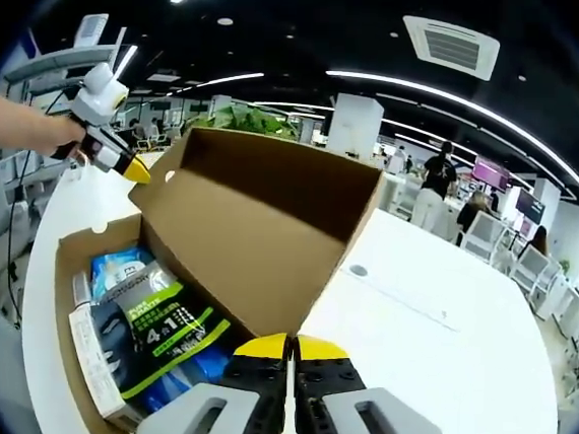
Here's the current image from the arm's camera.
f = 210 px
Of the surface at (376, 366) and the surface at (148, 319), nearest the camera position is the surface at (148, 319).
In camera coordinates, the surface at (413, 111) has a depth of 458 centimetres.
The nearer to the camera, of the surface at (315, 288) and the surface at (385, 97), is the surface at (315, 288).
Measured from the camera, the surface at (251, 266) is 18 centimetres away.
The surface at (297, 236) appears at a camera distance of 19 centimetres.
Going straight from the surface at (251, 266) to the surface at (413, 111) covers 627 centimetres.
